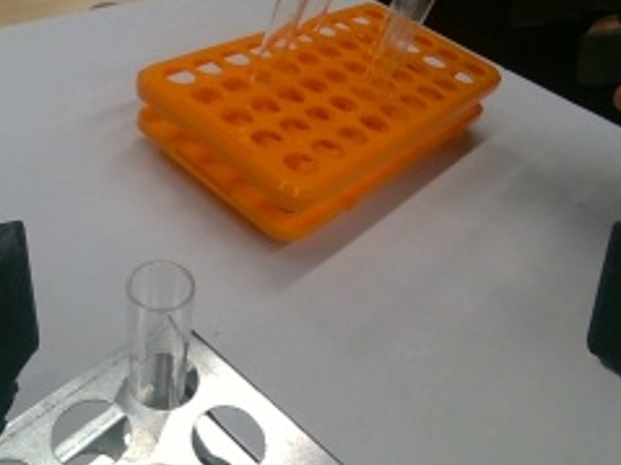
Question: narrower than 0.03 meters, the test tube at <162, 281>?
Answer: Yes.

Question: Along the viewing direction, how far away is the orange rack at <300, 125>? Reply in plain English.
Answer: The depth is 0.305 meters.

Question: How far does the test tube at <162, 281> lie from the point of view of this shot? Reply in plain English.
Answer: That's 0.122 meters.

